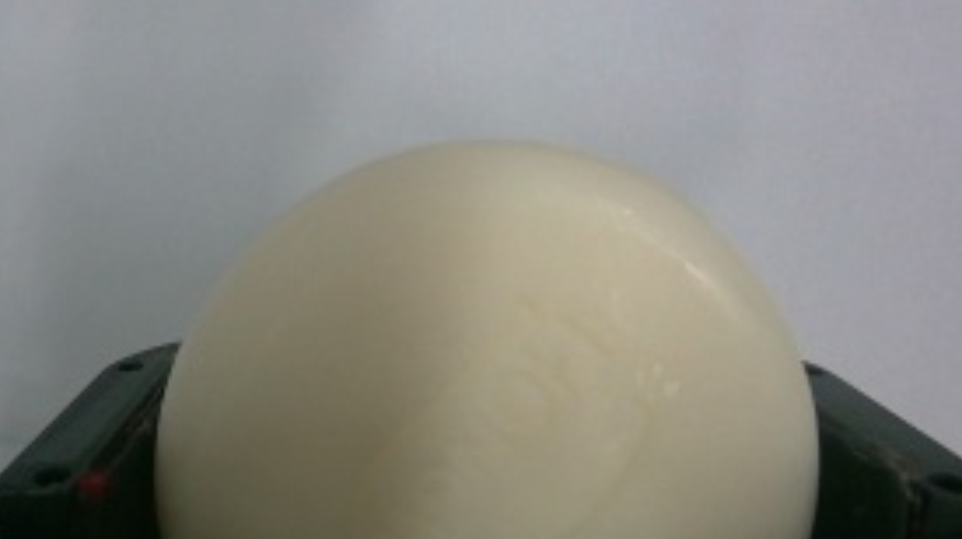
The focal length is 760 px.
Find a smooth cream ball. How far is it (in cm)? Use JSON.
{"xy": [487, 449], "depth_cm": 6.7}
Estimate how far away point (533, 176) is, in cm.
6.8
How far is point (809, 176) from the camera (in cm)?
12.7
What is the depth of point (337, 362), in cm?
6.8
